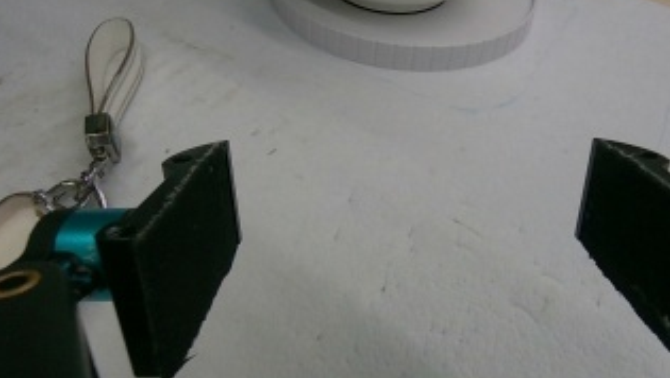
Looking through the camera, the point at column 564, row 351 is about 145 mm away.
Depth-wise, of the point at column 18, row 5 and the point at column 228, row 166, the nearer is the point at column 228, row 166.
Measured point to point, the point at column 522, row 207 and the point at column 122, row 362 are 154 mm apart.
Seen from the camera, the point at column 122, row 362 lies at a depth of 143 mm.
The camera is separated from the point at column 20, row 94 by 225 mm.
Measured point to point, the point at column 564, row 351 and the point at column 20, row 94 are 254 mm apart.
